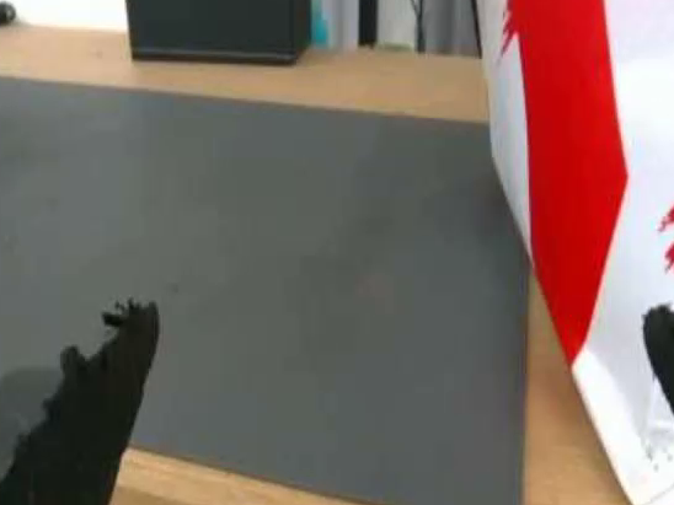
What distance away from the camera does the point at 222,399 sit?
267mm

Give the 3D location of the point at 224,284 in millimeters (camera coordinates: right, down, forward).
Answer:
(-63, 14, 341)

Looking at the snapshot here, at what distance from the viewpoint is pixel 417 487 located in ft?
0.749

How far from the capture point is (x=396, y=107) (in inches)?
23.80

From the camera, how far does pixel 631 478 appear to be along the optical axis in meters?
0.218

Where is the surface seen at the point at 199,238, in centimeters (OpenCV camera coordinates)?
(-8.6, -0.6, 38.2)

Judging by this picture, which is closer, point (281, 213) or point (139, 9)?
point (281, 213)

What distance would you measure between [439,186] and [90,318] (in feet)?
0.829

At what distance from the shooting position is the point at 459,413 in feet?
0.851

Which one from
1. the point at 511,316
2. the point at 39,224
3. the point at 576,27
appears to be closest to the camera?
the point at 576,27

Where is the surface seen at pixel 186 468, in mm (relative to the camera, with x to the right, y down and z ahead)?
(-61, 66, 240)

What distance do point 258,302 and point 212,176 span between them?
15.4 cm

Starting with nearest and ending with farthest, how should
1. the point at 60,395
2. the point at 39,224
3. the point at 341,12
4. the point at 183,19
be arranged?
the point at 60,395
the point at 39,224
the point at 183,19
the point at 341,12

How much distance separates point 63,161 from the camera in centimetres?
48.2

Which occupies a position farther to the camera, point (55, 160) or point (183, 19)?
point (183, 19)

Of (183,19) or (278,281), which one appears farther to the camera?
(183,19)

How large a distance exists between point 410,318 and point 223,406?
105 mm

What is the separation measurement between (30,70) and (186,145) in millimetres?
314

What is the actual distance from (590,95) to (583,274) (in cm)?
5.0

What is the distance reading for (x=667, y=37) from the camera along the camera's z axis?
0.174 m

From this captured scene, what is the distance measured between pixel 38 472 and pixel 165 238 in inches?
11.97

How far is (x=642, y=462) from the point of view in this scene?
216 mm

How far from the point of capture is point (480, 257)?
1.197 ft
